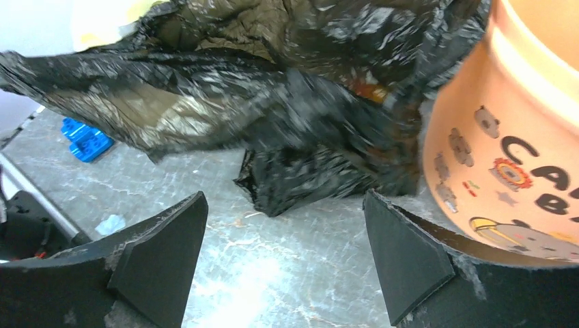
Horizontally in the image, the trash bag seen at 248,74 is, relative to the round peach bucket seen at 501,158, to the left.
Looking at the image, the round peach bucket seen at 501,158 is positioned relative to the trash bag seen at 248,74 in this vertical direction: down.
